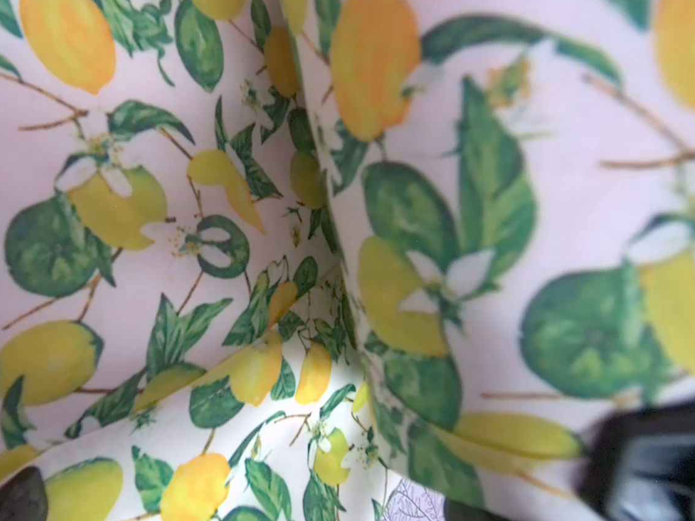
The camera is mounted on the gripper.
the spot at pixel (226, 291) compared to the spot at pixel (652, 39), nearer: the spot at pixel (652, 39)
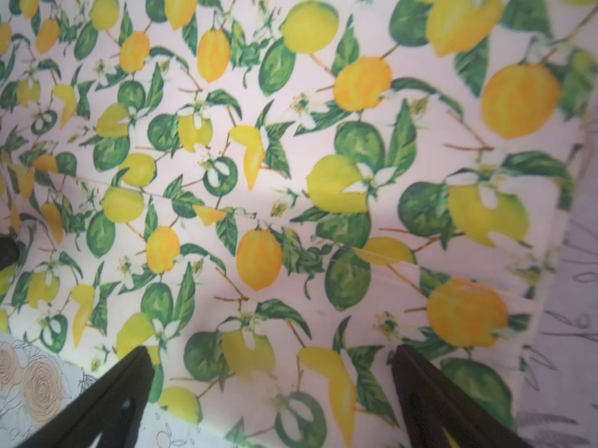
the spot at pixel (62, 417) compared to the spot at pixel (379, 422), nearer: the spot at pixel (62, 417)
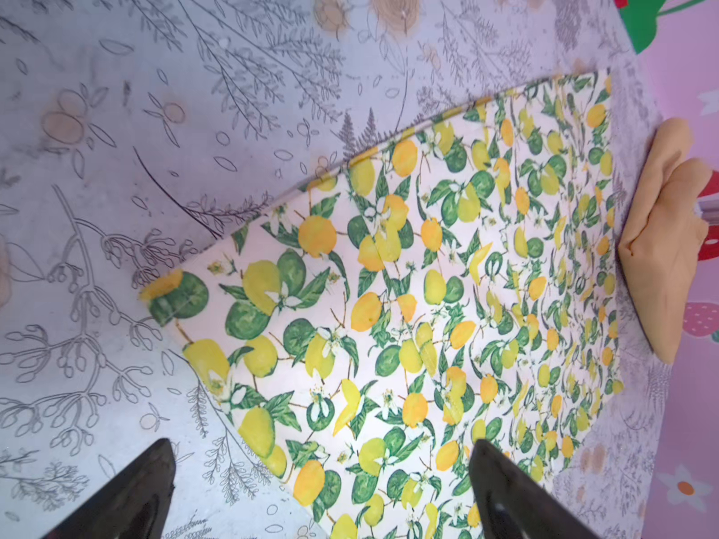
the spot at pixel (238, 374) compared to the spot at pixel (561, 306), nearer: the spot at pixel (238, 374)
